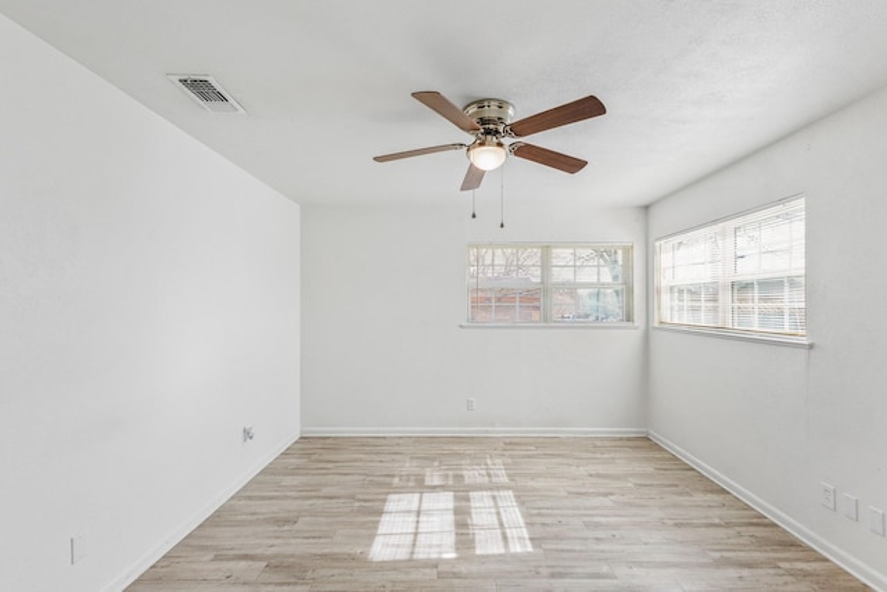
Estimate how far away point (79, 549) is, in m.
1.904
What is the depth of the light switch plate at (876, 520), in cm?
215.4
